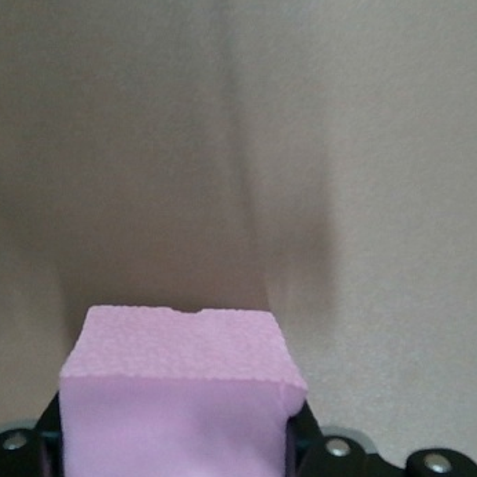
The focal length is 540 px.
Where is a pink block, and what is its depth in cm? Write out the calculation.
Location: (178, 400)
Edges: (62, 421), (286, 421)
Size in the image = 286 − 62 = 224 px
Real size ≈ 5.2 cm
Distance = focal length × real size ÷ size in the image = 540 × 5.2 ÷ 224 = 12.5 cm
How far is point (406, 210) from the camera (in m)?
0.174
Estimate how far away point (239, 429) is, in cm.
12.5
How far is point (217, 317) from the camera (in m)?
0.169
